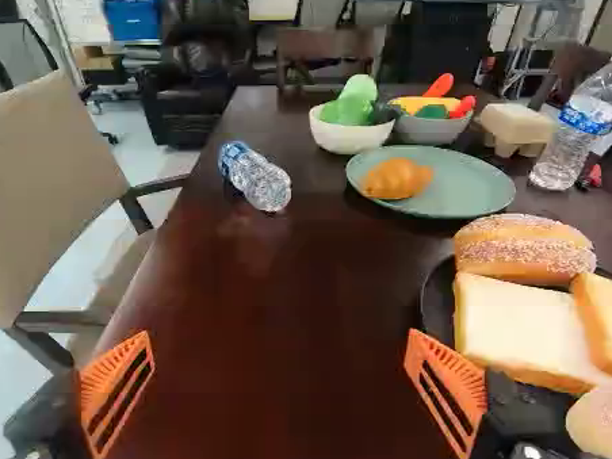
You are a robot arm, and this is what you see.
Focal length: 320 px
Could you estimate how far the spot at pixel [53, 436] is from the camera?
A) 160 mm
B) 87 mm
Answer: B
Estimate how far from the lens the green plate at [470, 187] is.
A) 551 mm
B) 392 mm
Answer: A
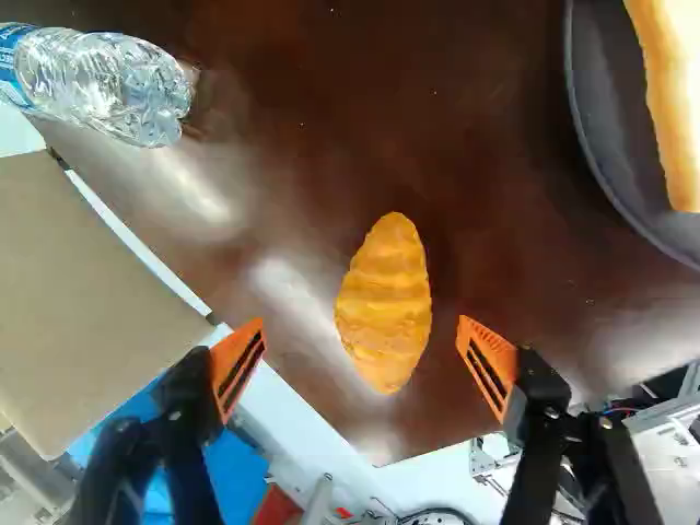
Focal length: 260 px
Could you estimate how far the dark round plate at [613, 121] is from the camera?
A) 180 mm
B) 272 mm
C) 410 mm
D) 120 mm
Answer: D
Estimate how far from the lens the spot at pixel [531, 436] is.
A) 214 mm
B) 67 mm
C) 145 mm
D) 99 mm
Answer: D
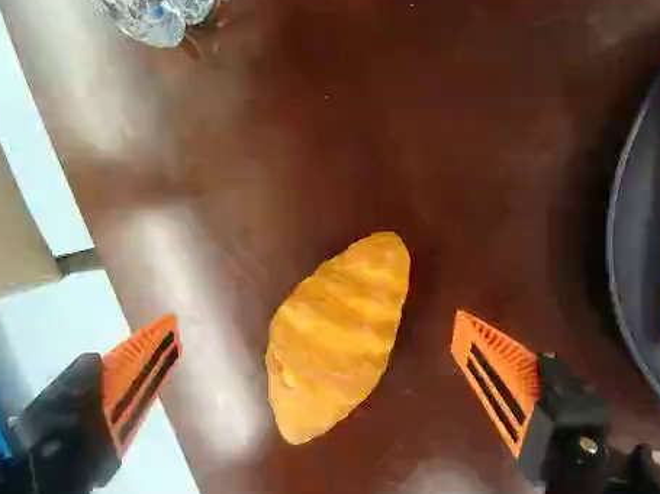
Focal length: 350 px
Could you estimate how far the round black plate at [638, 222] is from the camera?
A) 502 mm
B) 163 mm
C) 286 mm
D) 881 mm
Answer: B
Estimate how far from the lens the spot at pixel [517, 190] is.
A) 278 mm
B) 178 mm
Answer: B
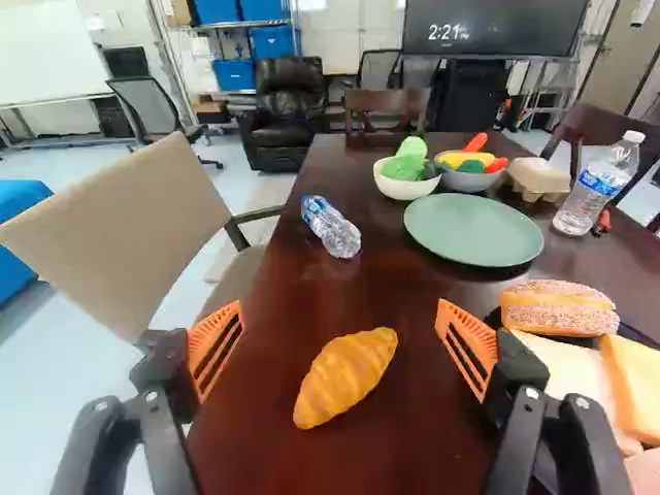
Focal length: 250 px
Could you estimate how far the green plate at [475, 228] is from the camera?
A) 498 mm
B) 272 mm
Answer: A
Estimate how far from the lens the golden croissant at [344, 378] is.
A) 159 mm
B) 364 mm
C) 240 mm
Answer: C
